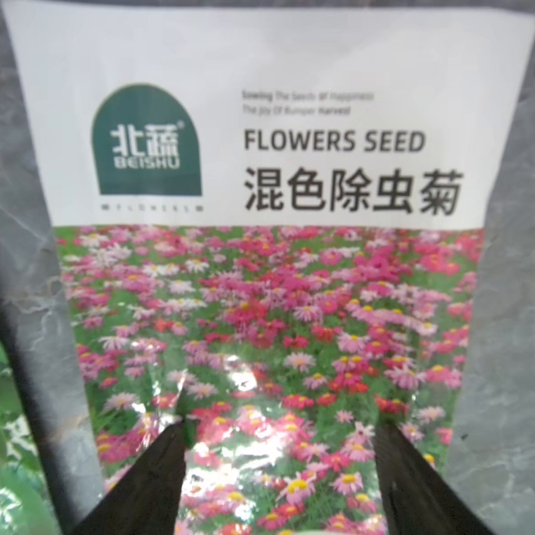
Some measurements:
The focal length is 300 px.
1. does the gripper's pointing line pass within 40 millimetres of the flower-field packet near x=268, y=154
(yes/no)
No
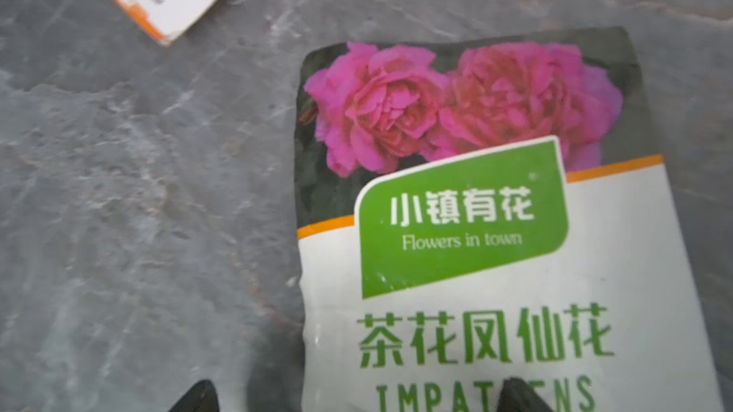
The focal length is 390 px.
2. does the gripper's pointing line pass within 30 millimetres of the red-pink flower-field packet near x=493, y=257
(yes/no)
No
